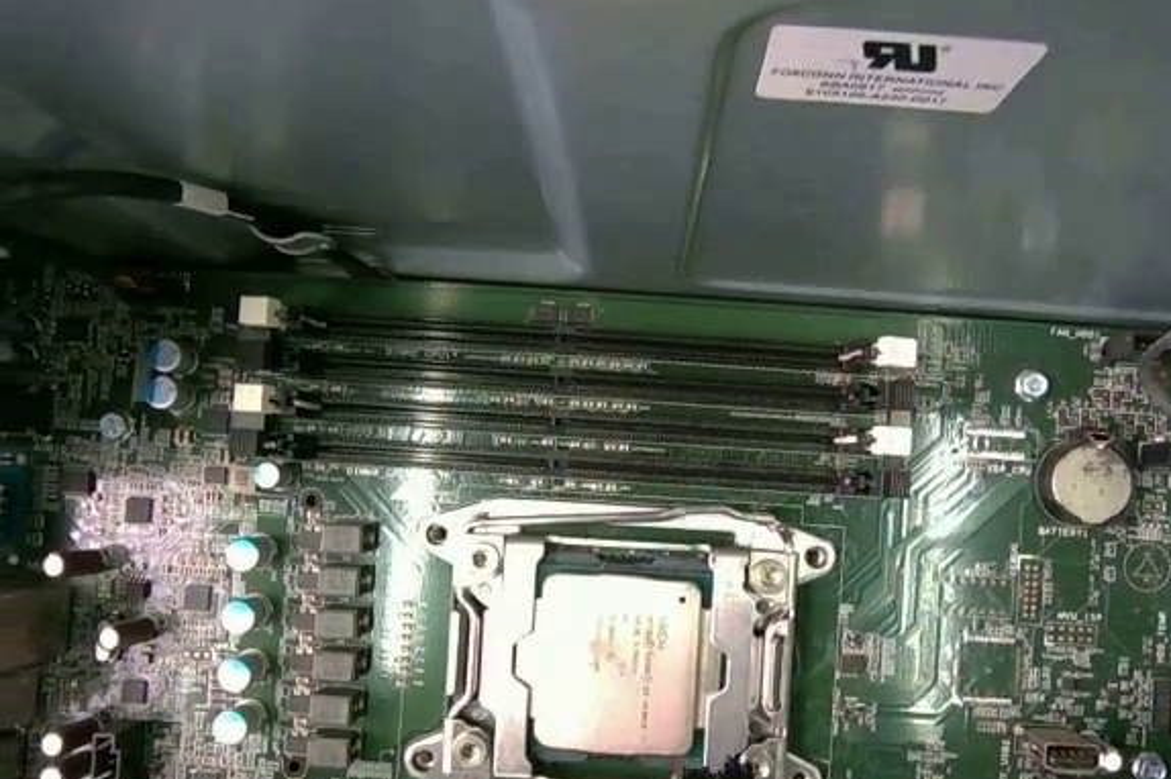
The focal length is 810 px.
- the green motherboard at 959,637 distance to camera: 7.9 inches.
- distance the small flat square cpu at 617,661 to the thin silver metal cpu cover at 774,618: 1.5 inches.
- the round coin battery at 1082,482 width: 0.9 inches.
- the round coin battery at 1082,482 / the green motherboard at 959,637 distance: 1.9 inches.
